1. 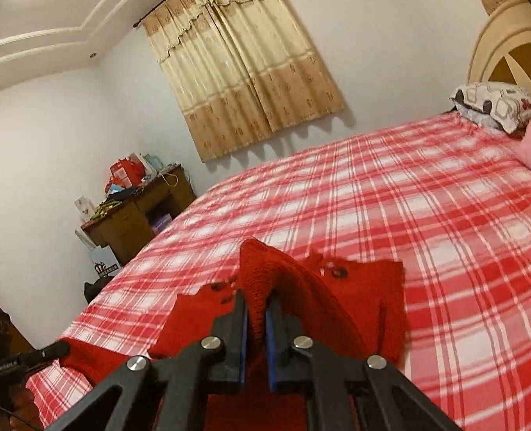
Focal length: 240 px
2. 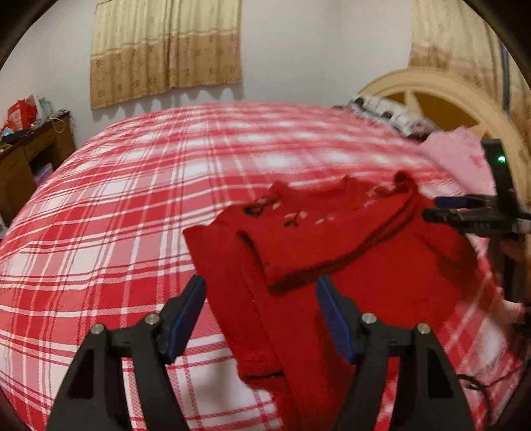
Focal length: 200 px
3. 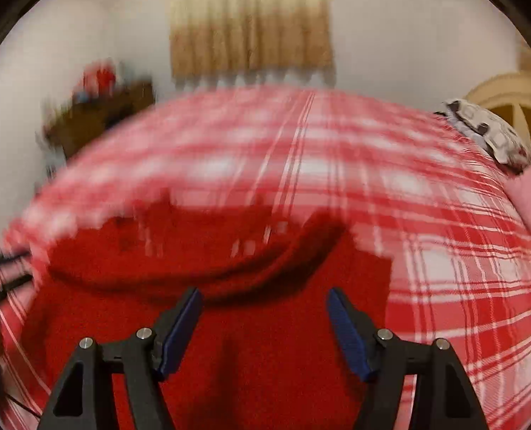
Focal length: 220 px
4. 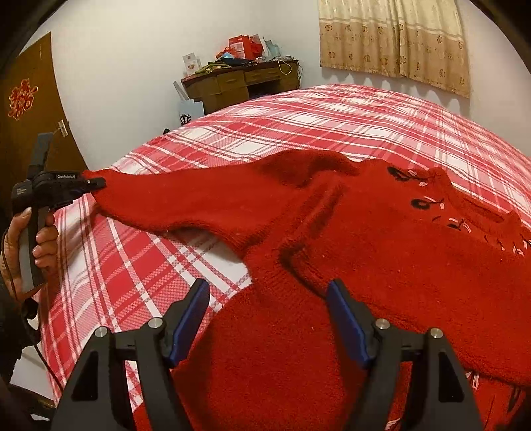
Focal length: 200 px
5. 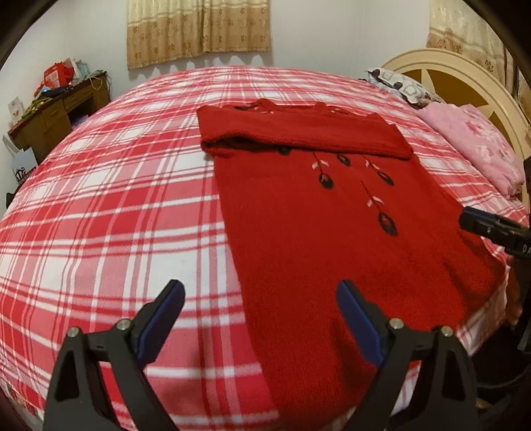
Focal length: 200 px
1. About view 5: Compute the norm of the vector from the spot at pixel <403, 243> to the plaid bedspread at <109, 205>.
33 centimeters
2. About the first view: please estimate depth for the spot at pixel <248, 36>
161 centimeters
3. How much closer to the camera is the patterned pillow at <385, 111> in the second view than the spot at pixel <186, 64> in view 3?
71 centimeters
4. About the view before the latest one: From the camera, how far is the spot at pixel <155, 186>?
26 centimeters
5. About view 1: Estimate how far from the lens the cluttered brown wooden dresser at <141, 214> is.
187 centimeters
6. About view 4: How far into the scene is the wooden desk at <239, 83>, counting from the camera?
139 centimeters
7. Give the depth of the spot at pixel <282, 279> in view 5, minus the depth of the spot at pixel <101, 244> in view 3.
-8 centimeters
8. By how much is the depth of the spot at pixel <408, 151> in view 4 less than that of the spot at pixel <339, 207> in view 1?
30 centimeters
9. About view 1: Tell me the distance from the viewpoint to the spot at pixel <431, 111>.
148 centimeters
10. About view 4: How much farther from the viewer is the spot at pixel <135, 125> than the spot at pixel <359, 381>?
131 centimeters
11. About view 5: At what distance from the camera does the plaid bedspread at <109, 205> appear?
19 centimeters
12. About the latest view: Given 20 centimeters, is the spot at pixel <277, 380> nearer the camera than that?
Yep
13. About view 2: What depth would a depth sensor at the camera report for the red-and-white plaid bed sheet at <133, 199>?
27 centimeters
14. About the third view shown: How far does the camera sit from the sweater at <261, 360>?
13 centimeters
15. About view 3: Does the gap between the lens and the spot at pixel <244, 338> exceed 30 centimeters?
Nope
